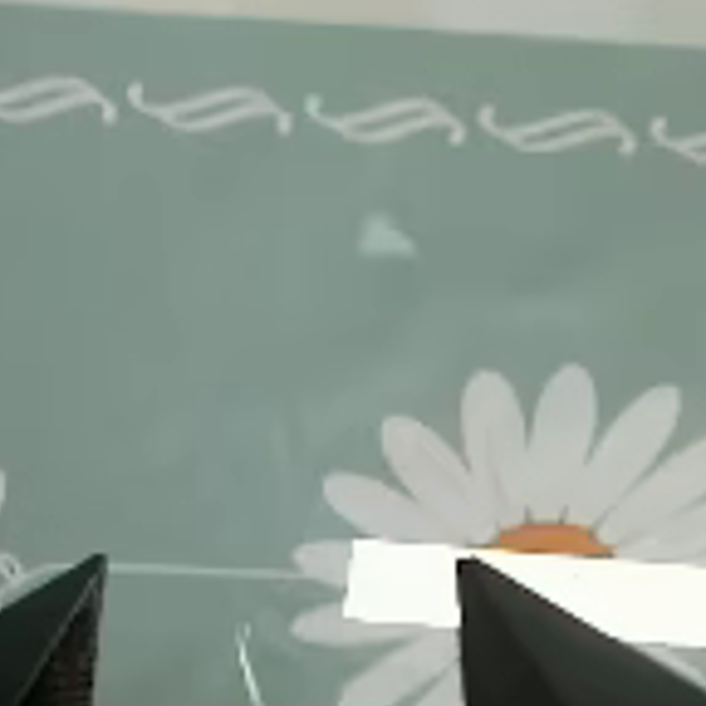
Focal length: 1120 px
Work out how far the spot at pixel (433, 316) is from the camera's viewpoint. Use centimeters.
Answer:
Somewhere near 25.2 cm.
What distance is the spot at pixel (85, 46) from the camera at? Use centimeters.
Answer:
About 21.9 cm.
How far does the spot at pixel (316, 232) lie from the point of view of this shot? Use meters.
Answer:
It's roughly 0.241 m from the lens.
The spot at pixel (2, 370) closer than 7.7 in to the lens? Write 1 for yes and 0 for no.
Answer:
0
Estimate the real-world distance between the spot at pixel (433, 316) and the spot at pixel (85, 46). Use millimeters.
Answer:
Estimated: 94 mm.
